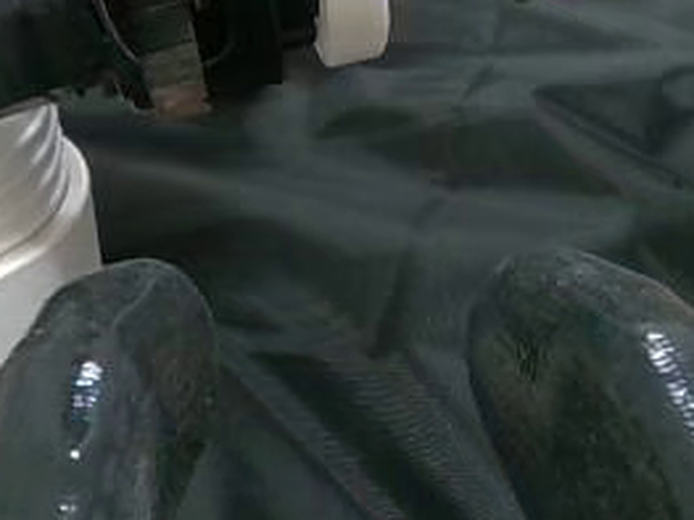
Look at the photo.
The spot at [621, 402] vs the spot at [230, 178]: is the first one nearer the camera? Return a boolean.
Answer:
True
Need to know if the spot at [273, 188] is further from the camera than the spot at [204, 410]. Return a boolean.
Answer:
True
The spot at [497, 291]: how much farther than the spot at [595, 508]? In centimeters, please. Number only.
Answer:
2.7
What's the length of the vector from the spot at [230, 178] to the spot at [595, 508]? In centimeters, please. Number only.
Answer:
22.2
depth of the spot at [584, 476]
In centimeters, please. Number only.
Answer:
7.6
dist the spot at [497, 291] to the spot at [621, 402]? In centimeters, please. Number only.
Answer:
2.9
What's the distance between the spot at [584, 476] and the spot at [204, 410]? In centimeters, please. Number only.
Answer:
4.1
